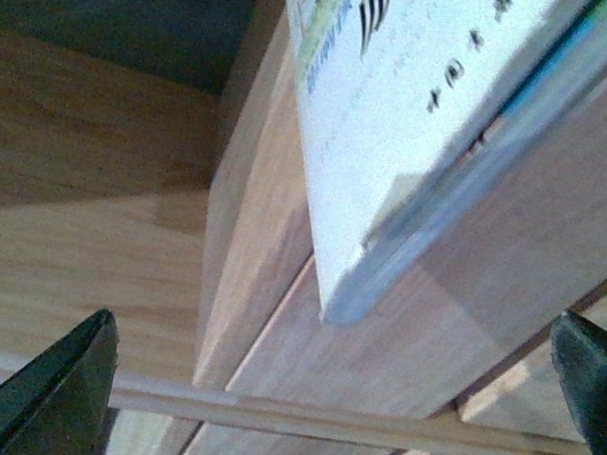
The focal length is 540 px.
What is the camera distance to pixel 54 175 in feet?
1.164

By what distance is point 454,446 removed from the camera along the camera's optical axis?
35.5 cm

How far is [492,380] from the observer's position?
310 mm

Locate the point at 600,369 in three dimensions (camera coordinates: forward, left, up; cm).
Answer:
(8.9, -4.9, -2.3)

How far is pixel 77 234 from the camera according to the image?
12.95 inches

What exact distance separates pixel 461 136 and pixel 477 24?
1.9 centimetres

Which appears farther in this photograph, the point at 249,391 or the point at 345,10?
the point at 249,391

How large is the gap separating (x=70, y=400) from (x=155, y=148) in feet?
1.153

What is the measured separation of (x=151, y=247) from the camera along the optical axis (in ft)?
1.119

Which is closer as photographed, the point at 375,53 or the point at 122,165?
the point at 375,53

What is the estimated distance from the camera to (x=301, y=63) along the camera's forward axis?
19.1 cm

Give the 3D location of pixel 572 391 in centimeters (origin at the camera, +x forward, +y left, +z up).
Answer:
(9.7, -4.8, -2.9)

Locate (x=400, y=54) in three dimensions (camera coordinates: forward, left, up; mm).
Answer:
(115, -21, 38)

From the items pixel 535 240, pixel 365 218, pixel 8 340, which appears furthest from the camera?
pixel 8 340

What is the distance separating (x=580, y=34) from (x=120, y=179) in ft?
1.130

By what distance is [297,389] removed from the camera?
29.1cm

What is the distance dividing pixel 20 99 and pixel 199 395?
0.872 ft

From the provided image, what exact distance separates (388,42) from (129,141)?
324mm

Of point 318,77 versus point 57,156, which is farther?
point 57,156

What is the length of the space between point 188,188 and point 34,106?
13.6 cm

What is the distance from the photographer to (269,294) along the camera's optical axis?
229mm

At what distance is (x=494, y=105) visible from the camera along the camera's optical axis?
0.274ft

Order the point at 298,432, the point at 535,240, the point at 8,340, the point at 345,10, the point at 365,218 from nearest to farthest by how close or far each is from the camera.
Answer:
the point at 365,218 → the point at 345,10 → the point at 535,240 → the point at 8,340 → the point at 298,432
